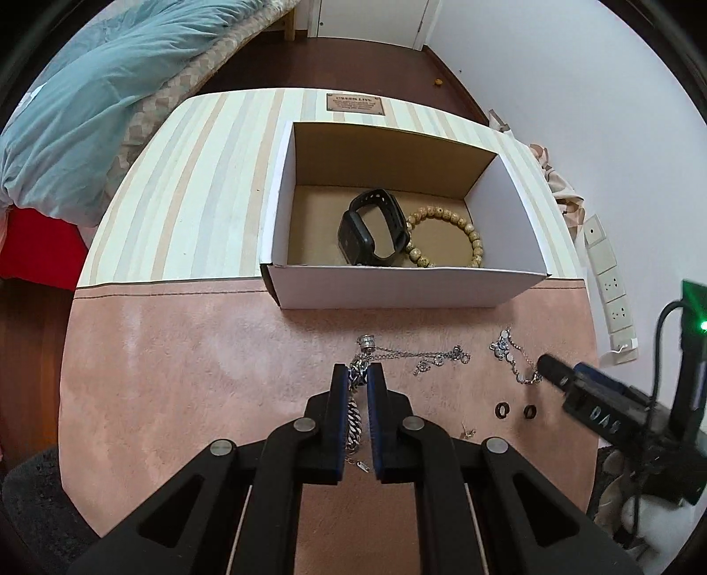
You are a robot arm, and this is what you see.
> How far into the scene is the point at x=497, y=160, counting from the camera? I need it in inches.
7.4
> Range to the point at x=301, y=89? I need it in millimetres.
290
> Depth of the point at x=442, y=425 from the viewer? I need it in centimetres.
17.5
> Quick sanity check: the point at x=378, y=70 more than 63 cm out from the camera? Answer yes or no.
Yes.
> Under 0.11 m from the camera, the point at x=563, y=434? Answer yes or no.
No.
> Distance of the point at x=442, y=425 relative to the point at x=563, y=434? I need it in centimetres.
14.7
